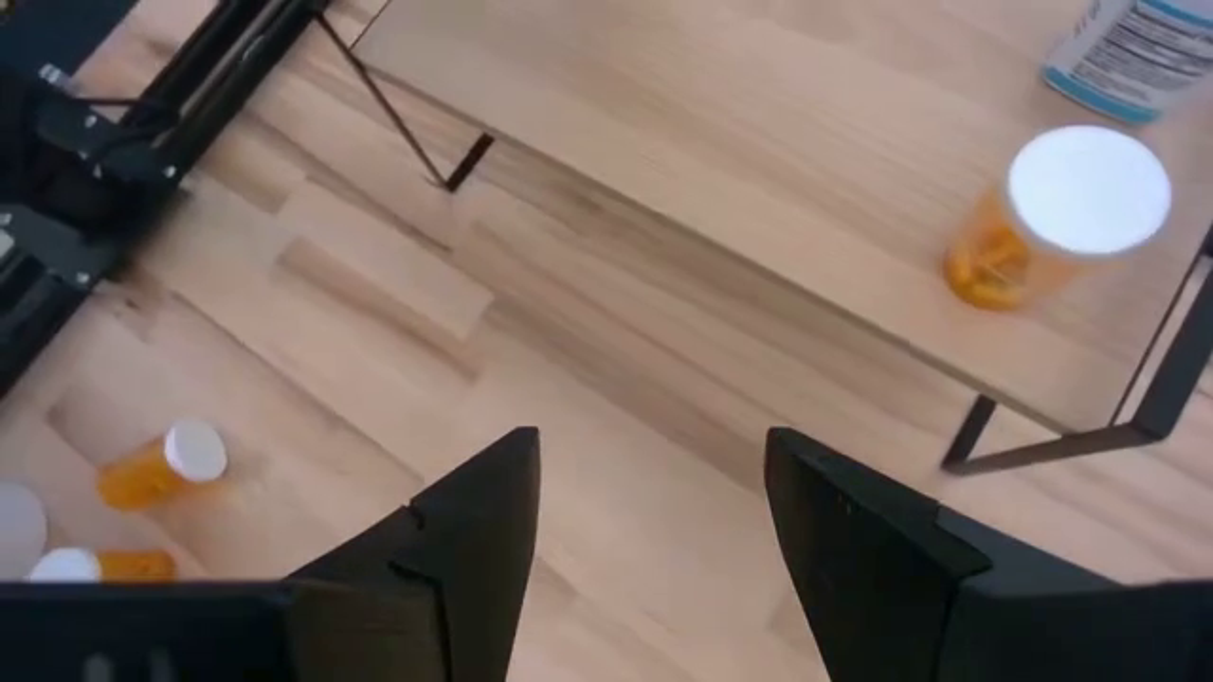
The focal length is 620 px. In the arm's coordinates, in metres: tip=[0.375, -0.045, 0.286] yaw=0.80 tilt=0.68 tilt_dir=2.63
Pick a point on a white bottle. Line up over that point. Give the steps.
White bottle: at (1130, 63)
Spot straight below the gripper: (711, 508)
Gap right in the picture ≈ 0.178 m
Gap up in the picture ≈ 0.163 m
Picture right, in the arm's axes = (cos(yaw), sin(yaw)) = (cos(0.80), sin(0.80)) = (0.697, 0.717)
Picture up, in the arm's axes = (-sin(yaw), cos(yaw)) = (-0.717, 0.697)
Move = gap right × picture right + gap up × picture up = 0.178 × (0.697, 0.717) + 0.163 × (-0.717, 0.697) = (0.007, 0.241) m
Goal = tip + move = (0.375, -0.045) + (0.007, 0.241) = (0.382, 0.196) m
Length of the move = √(0.007² + 0.241²) = 0.241 m
Lined up already (within 0.02 m)? 0.241 ≥ 0.02, so no
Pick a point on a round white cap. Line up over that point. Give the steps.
Round white cap: at (1088, 186)
Spot straight below the gripper: (711, 508)
Gap right in the picture ≈ 0.129 m
Gap up in the picture ≈ 0.090 m
Picture right, in the arm's axes = (cos(yaw), sin(yaw)) = (cos(0.80), sin(0.80)) = (0.697, 0.717)
Picture up, in the arm's axes = (-sin(yaw), cos(yaw)) = (-0.717, 0.697)
Move = gap right × picture right + gap up × picture up = 0.129 × (0.697, 0.717) + 0.090 × (-0.717, 0.697) = (0.025, 0.155) m
Goal = tip + move = (0.375, -0.045) + (0.025, 0.155) = (0.400, 0.110) m
Length of the move = √(0.025² + 0.155²) = 0.157 m
Lined up already (within 0.02 m)? 0.157 ≥ 0.02, so no
